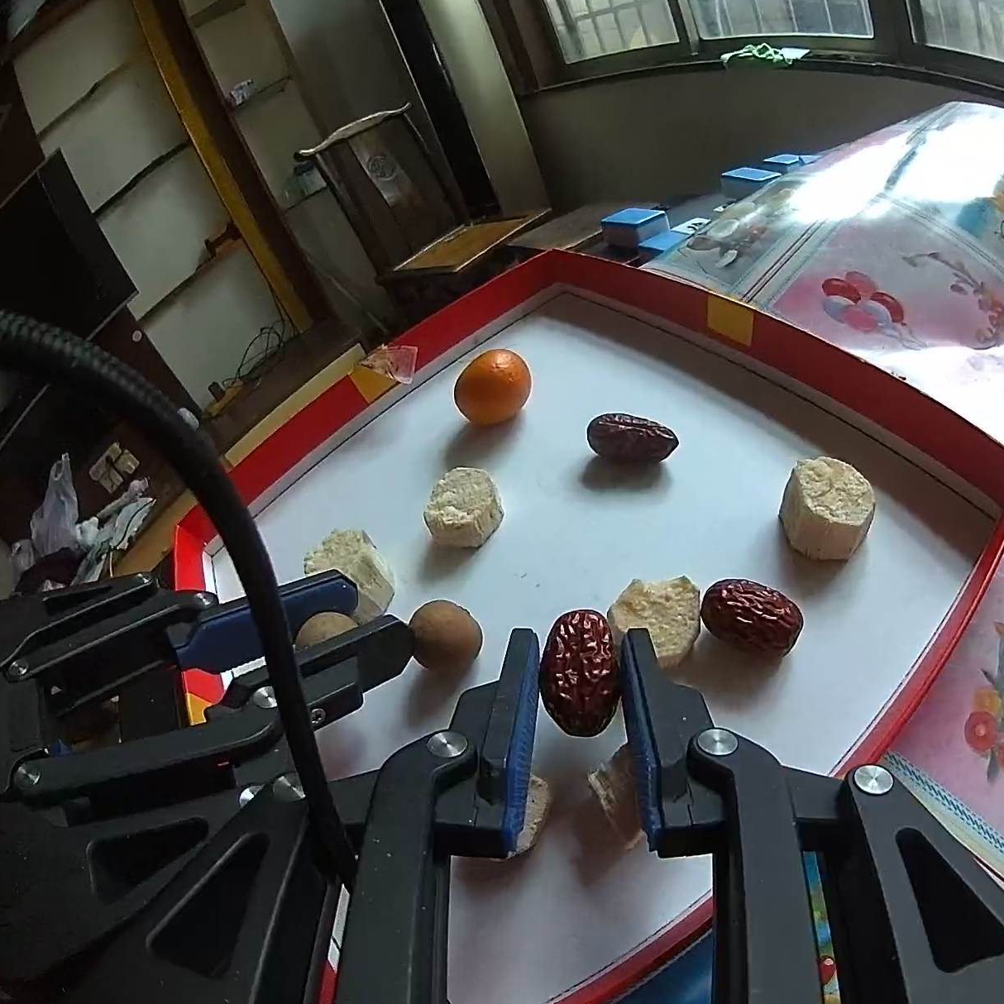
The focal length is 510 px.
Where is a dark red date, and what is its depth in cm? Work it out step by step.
Position in the image: (619, 436)
Opposite edges: (587, 433), (677, 445)
Size in pixels = sqrt((677 - 587)**2 + (445 - 433)**2) = 91 px
Actual size ~ 3.2 cm
Distance from the camera = focal length * actual size / size in pixels = 510 * 3.2 / 91 = 17.9 cm
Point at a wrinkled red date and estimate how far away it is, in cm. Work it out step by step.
Position in the image: (582, 667)
Opposite edges: (580, 609), (580, 736)
Size in pixels = 736 - 609 = 127 px
Actual size ~ 3.1 cm
Distance from the camera = focal length * actual size / size in pixels = 510 * 3.1 / 127 = 12.4 cm
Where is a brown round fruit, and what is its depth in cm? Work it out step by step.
Position in the image: (449, 638)
Opposite edges: (440, 600), (452, 671)
Size in pixels = sqrt((452 - 440)**2 + (671 - 600)**2) = 72 px
Actual size ~ 2.1 cm
Distance from the camera = focal length * actual size / size in pixels = 510 * 2.1 / 72 = 14.9 cm
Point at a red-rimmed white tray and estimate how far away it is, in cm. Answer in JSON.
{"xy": [568, 921], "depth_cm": 10.0}
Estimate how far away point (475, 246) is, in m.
1.286
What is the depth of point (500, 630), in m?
0.156
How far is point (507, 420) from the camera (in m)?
0.219
